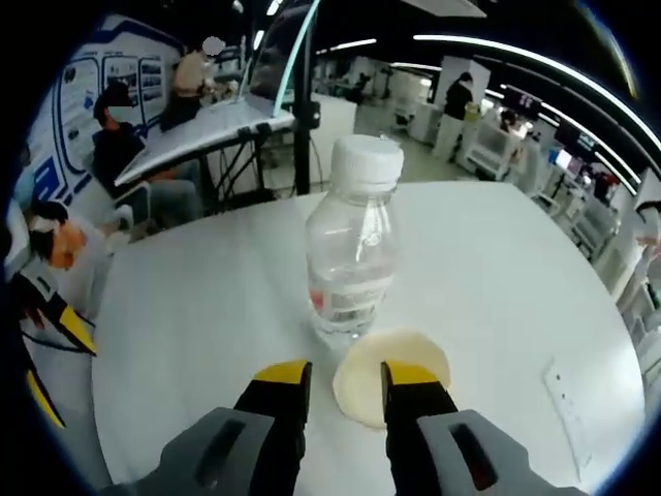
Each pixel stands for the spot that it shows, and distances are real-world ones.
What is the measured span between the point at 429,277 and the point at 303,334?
173 mm

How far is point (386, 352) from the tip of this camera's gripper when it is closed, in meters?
0.02

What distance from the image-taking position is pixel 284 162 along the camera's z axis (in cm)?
210.1

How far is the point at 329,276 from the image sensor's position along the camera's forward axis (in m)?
0.12

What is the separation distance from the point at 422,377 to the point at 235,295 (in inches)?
8.28

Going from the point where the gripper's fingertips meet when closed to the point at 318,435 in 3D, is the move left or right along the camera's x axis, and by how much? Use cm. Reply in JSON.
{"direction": "left", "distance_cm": 3.0}

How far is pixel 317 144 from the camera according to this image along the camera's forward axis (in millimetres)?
1512

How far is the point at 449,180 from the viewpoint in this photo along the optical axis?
7.409 ft

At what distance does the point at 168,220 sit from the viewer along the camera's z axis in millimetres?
963

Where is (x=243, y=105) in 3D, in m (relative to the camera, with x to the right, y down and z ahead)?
(-0.194, -0.304, 0.326)

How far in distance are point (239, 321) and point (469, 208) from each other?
478 mm

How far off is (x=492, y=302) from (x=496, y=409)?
149mm

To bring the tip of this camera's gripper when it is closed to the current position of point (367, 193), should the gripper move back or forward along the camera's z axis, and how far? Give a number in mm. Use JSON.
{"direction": "back", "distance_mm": 35}

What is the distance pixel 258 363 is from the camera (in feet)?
0.58

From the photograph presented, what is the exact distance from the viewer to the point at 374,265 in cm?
11.6

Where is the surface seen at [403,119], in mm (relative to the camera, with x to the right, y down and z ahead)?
(1107, -2445, 3178)

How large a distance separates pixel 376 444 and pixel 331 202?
0.634 feet

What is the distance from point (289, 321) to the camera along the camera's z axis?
0.697ft

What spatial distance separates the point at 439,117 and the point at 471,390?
359.0 centimetres

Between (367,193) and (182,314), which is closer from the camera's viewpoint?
(367,193)

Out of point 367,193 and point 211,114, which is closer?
point 367,193

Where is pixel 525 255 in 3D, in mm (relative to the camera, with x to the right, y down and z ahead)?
(376, -5, 328)

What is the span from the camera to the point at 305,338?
20.2 cm

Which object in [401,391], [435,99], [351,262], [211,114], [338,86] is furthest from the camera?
[338,86]

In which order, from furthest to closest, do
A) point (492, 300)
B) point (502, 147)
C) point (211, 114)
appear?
point (502, 147) → point (211, 114) → point (492, 300)

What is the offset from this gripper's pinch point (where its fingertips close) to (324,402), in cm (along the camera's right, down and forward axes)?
(-2.5, 7.1, 3.3)

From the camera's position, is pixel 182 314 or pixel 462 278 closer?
pixel 182 314
